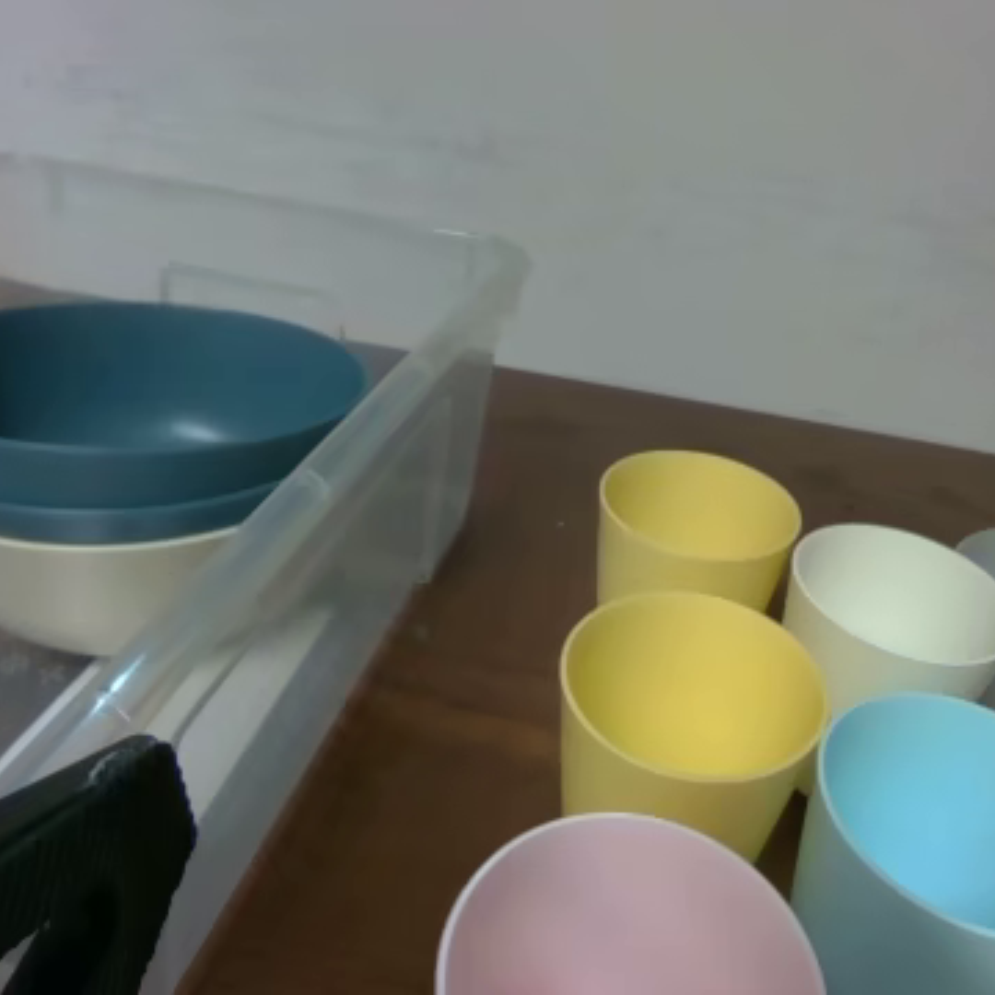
Operator: Are my fingertips within 100 mm of the cream bowl at (17, 576)? Return a boolean.
Robot: false
